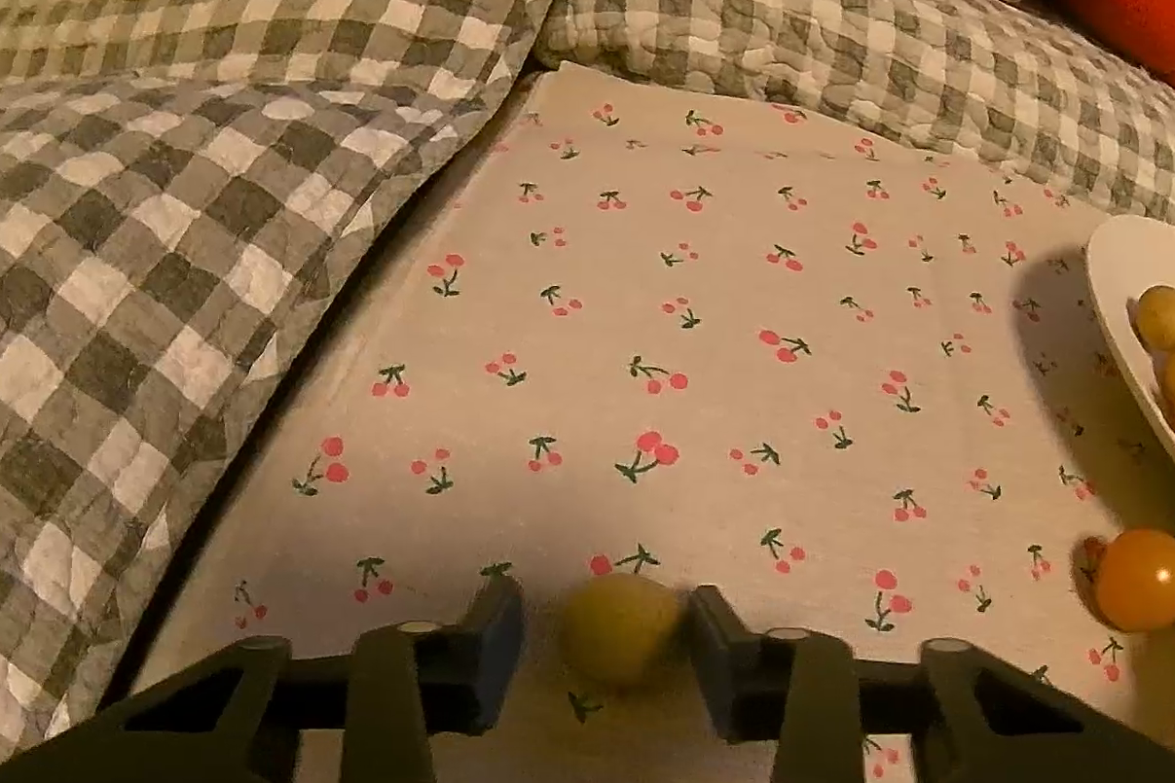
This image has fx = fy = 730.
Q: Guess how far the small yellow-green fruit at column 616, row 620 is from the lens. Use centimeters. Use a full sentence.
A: The estimated depth of the small yellow-green fruit at column 616, row 620 from the camera is 14.7 centimeters.
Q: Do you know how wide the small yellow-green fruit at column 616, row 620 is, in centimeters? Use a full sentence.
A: The real-world width of the small yellow-green fruit at column 616, row 620 is close to 2.5 centimeters.
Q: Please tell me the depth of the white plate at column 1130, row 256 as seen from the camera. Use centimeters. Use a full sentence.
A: The camera is separated from the white plate at column 1130, row 256 by 24.5 centimeters.
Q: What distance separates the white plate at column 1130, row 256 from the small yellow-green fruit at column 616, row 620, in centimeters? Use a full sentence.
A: Measured point to point, the white plate at column 1130, row 256 and the small yellow-green fruit at column 616, row 620 are 27.0 centimeters apart.
